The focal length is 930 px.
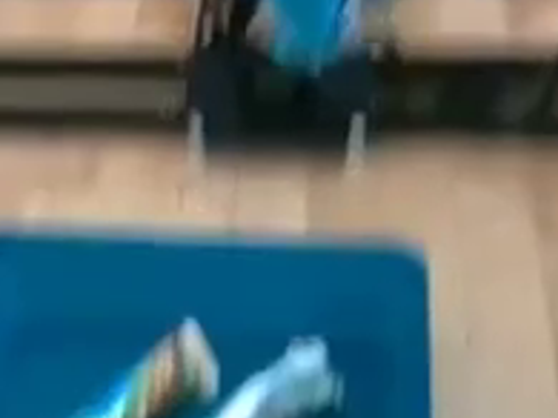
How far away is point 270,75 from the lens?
66.2 centimetres

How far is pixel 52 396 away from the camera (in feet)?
1.691

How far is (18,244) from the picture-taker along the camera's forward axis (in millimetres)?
520

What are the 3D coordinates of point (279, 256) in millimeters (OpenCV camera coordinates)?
(-2, 27, 520)

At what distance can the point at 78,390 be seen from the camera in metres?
0.519

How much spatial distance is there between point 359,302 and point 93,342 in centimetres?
15.7

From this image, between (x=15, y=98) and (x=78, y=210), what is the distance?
0.120 metres

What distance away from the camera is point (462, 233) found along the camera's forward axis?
607 millimetres

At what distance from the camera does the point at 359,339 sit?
0.546 m

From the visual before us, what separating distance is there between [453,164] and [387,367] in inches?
6.78

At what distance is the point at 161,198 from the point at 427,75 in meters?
0.202

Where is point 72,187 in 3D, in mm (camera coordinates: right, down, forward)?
(-143, -15, 632)

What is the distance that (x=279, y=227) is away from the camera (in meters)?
0.609

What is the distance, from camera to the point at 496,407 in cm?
52.2

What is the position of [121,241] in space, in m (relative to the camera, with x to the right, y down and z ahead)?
(-0.089, 0.018, 0.516)

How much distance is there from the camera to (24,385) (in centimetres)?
52.1
